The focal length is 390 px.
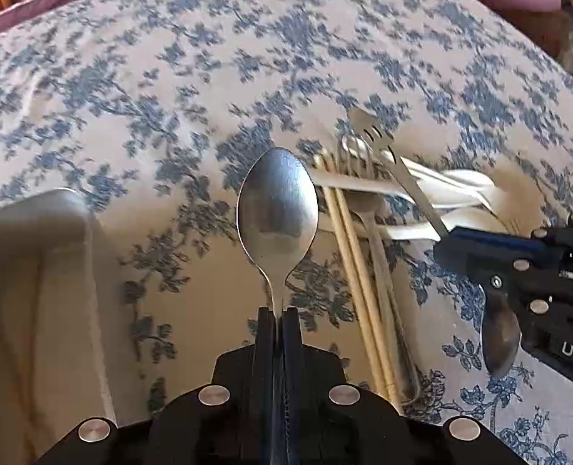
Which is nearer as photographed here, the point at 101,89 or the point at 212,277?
the point at 212,277

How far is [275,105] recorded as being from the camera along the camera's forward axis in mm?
306

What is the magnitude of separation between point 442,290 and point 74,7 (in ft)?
2.03

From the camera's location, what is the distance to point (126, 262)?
0.749 ft

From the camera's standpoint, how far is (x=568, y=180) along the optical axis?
0.27 metres

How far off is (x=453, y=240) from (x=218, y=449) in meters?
0.14

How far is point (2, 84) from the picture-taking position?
353 millimetres

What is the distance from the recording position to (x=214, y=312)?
0.21m

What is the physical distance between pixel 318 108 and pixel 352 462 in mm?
281

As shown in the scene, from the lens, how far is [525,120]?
0.31 m

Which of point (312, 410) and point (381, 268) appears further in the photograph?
point (381, 268)

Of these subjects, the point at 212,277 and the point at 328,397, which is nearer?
the point at 328,397

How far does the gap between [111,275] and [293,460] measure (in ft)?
0.53

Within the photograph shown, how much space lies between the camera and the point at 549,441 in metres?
0.16

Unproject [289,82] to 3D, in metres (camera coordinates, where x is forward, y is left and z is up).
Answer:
(0.323, -0.003, 0.133)

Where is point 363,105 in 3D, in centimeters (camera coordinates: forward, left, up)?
(30.8, -6.5, 10.7)

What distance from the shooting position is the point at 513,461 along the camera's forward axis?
0.182 ft

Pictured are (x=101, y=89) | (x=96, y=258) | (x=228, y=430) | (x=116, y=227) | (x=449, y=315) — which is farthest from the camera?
(x=101, y=89)

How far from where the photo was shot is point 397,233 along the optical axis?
0.23 meters

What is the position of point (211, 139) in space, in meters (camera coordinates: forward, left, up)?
(0.282, 0.057, 0.070)

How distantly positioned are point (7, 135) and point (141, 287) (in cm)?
23.8

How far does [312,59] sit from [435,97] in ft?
0.40

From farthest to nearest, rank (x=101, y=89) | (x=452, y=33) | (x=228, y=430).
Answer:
(x=452, y=33), (x=101, y=89), (x=228, y=430)
